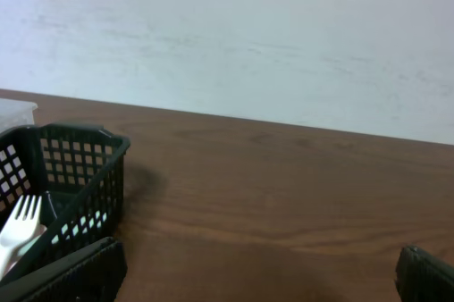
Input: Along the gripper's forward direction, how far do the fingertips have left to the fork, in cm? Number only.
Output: 14.6
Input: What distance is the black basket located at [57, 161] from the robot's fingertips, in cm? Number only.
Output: 33.2
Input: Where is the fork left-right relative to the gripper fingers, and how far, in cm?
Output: left by 22.3
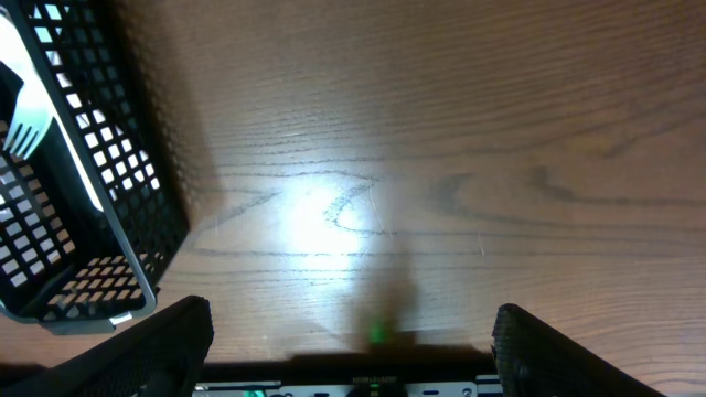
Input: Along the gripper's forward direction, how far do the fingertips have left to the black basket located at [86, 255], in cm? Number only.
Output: 20.1
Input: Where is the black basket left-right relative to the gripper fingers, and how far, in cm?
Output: left by 24.3
